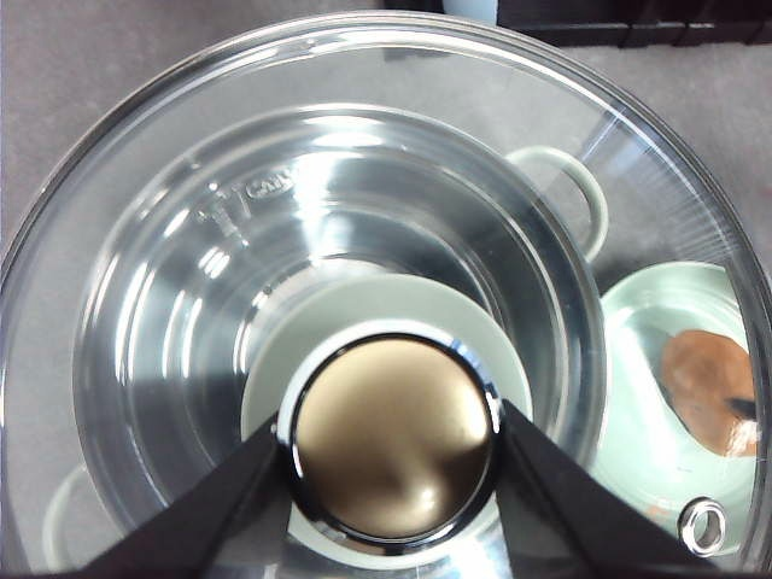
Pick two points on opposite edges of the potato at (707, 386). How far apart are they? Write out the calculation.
Real size: about 8.5 cm
Edge pixels: (704, 331), (711, 450)
Size in the image = sqrt((711 - 704)^2 + (450 - 331)^2) = 119 px
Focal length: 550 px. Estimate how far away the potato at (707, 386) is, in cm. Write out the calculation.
Depth = focal length * real size / size in the image = 550 * 8.5 / 119 = 39.3 cm
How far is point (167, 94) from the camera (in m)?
0.164
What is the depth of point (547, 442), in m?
0.107
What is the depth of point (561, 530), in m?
0.077
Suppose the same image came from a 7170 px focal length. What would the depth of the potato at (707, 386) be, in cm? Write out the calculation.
Depth = focal length * real size / size in the image = 7170 * 8.5 / 119 = 512.1 cm
